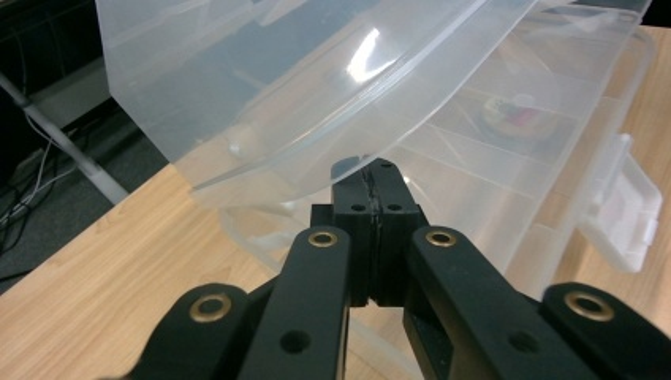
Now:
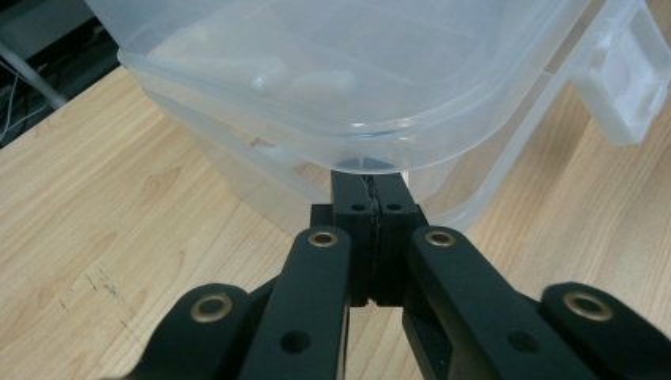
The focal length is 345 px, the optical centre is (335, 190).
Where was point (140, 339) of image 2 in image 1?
out of view
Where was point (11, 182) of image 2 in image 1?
[77, 279]
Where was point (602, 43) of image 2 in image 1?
[595, 199]
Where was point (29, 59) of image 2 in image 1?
[64, 127]
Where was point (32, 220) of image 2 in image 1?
[97, 318]
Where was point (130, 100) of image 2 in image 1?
[180, 198]
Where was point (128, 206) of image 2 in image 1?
hidden
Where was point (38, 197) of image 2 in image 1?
[102, 294]
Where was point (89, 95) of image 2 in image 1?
[143, 192]
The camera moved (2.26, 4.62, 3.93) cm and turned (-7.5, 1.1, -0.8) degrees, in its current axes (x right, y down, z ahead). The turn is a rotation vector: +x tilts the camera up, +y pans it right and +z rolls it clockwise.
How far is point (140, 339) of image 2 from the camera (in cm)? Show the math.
In image 1: out of view, so can't triangulate
Depth by eye ≈ 20.5 cm
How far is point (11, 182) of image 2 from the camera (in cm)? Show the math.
In image 1: (77, 279)
Lens distortion: small
Corrected for the turn = (77, 279) rotated by (7.5, -1.1, 0.8) degrees = (72, 229)
Parallax in x = 72 - 11 = 61 px
Pixels from centre = 72 - 335 = -263 px
Depth = (focal length · move right - pixels from centre · move ahead) / parallax = (345 · 2.26 - (-263) · 3.93) / 61 = (779.7 - (-1033.59)) / 61 = 1813.29 / 61 = 29.7 cm
